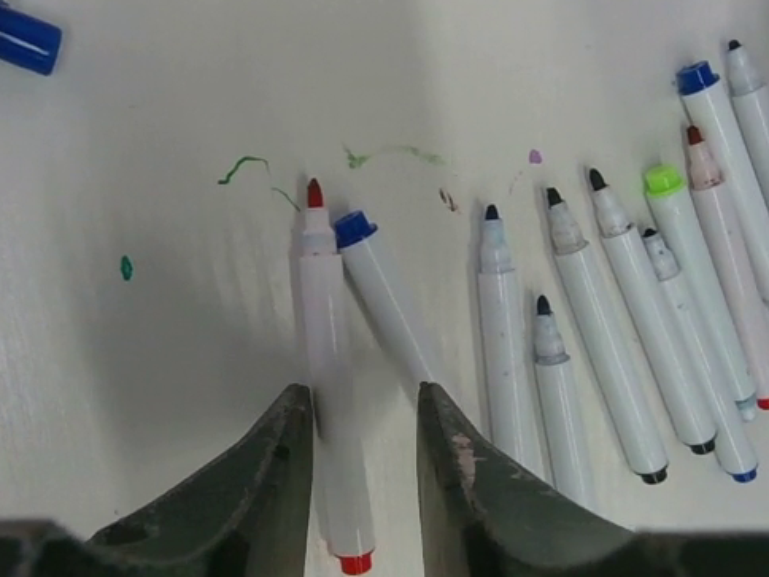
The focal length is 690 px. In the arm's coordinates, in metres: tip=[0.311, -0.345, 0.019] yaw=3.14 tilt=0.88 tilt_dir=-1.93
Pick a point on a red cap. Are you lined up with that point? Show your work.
Red cap: at (355, 565)
Going straight down, the gripper lands at: (356, 393)
Gap right in the picture ~ 0.000 m
Gap up in the picture ~ -0.040 m
Picture right, in the arm's axes = (cos(yaw), sin(yaw)) = (cos(3.14), sin(3.14)) = (-1.000, 0.002)
Picture up, in the arm's axes = (-sin(yaw), cos(yaw)) = (-0.002, -1.000)
Move = gap right * picture right + gap up * picture up = 0.000 * (-1.000, 0.002) + (-0.040) * (-0.002, -1.000) = (0.000, 0.040) m
Target = tip + move = (0.311, -0.345) + (0.000, 0.040) = (0.311, -0.305) m
Distance to move = sqrt(0.000**2 + 0.040**2) = 0.040 m
Lined up (within 0.02 m)? 0.040 >= 0.02, so no
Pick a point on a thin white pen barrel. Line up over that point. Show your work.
Thin white pen barrel: at (340, 464)
Going straight down, the gripper lands at: (356, 393)
Gap right in the picture ~ -0.004 m
Gap up in the picture ~ -0.015 m
Picture right, in the arm's axes = (cos(yaw), sin(yaw)) = (cos(3.14), sin(3.14)) = (-1.000, 0.002)
Picture up, in the arm's axes = (-sin(yaw), cos(yaw)) = (-0.002, -1.000)
Move = gap right * picture right + gap up * picture up = -0.004 * (-1.000, 0.002) + (-0.015) * (-0.002, -1.000) = (0.004, 0.015) m
Target = tip + move = (0.311, -0.345) + (0.004, 0.015) = (0.315, -0.330) m
Distance to move = sqrt(0.004**2 + 0.015**2) = 0.016 m
Already lined up (within 0.02 m)? 0.016 < 0.02, so yes
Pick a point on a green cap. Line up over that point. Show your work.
Green cap: at (663, 178)
Going straight down, the gripper lands at: (356, 393)
Gap right in the picture ~ 0.085 m
Gap up in the picture ~ 0.051 m
Picture right, in the arm's axes = (cos(yaw), sin(yaw)) = (cos(3.14), sin(3.14)) = (-1.000, 0.002)
Picture up, in the arm's axes = (-sin(yaw), cos(yaw)) = (-0.002, -1.000)
Move = gap right * picture right + gap up * picture up = 0.085 * (-1.000, 0.002) + 0.051 * (-0.002, -1.000) = (-0.085, -0.051) m
Target = tip + move = (0.311, -0.345) + (-0.085, -0.051) = (0.226, -0.396) m
Distance to move = sqrt((-0.085)**2 + (-0.051)**2) = 0.099 m
Already lined up (within 0.02 m)? 0.099 >= 0.02, so no
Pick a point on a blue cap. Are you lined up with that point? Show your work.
Blue cap: at (696, 78)
Going straight down, the gripper lands at: (356, 393)
Gap right in the picture ~ 0.095 m
Gap up in the picture ~ 0.077 m
Picture right, in the arm's axes = (cos(yaw), sin(yaw)) = (cos(3.14), sin(3.14)) = (-1.000, 0.002)
Picture up, in the arm's axes = (-sin(yaw), cos(yaw)) = (-0.002, -1.000)
Move = gap right * picture right + gap up * picture up = 0.095 * (-1.000, 0.002) + 0.077 * (-0.002, -1.000) = (-0.095, -0.077) m
Target = tip + move = (0.311, -0.345) + (-0.095, -0.077) = (0.216, -0.422) m
Distance to move = sqrt((-0.095)**2 + (-0.077)**2) = 0.122 m
Lined up (within 0.02 m)? 0.122 >= 0.02, so no
